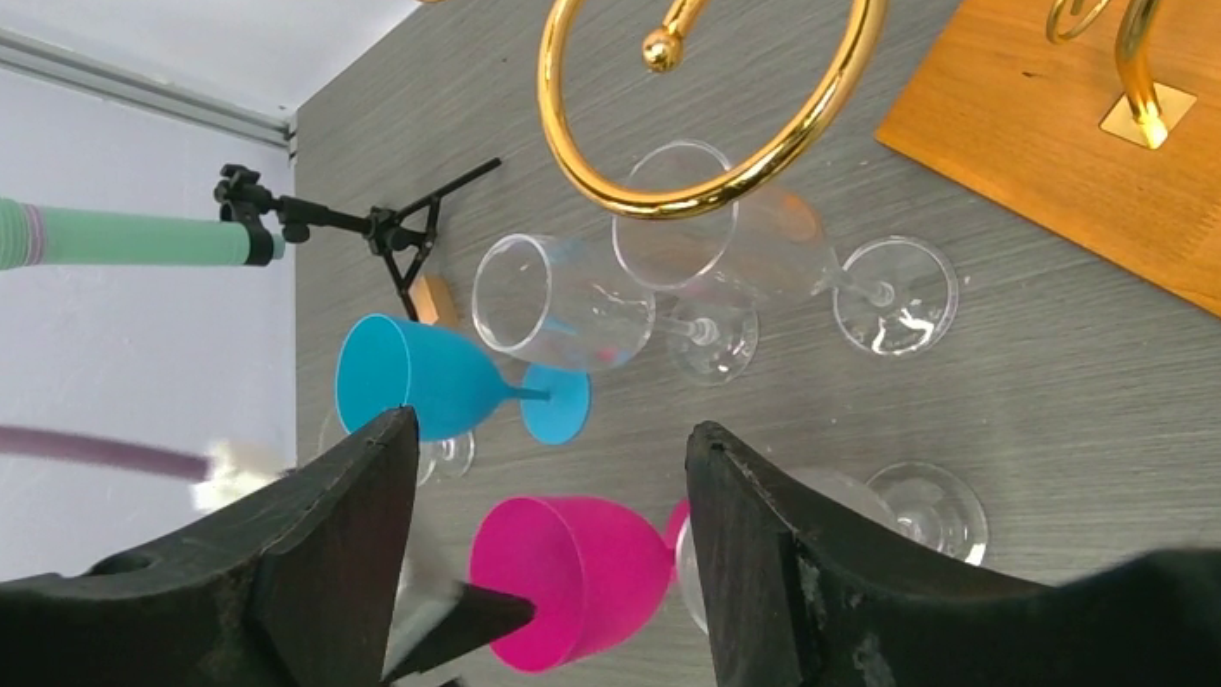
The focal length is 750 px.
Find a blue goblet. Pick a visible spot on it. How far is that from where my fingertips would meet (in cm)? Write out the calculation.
Where the fingertips would meet: pixel (547, 434), depth ≈ 14.9 cm
Blue goblet: pixel (414, 365), depth ≈ 44.5 cm
Forward = object depth − fingertip depth = 44.5 − 14.9 = 29.6 cm
Right of the fingertips ≈ -8.6 cm
Down from the fingertips ≈ -0.7 cm
Straight-line distance = √(forward² + right² + down²) = √(29.6² + (-8.6)² + (-0.7)²) = 30.8 cm
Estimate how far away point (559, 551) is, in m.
0.366
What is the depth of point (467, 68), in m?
0.708
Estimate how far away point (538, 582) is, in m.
0.371
